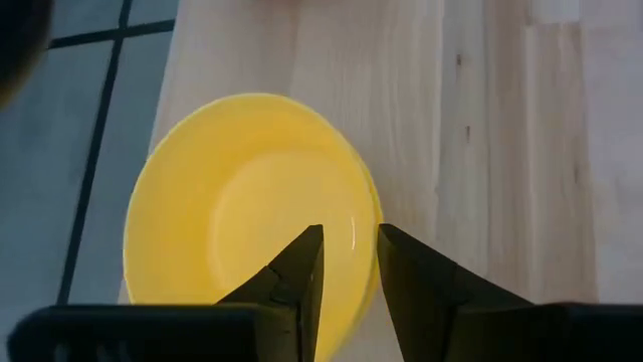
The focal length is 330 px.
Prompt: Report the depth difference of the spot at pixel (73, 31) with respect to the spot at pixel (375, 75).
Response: ~1741 mm

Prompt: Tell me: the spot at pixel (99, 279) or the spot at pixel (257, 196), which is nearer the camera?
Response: the spot at pixel (257, 196)

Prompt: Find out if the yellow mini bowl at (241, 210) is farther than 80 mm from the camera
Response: yes

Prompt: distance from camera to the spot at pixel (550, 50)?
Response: ~295 mm

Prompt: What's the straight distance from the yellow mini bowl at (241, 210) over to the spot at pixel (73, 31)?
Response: ~2459 mm

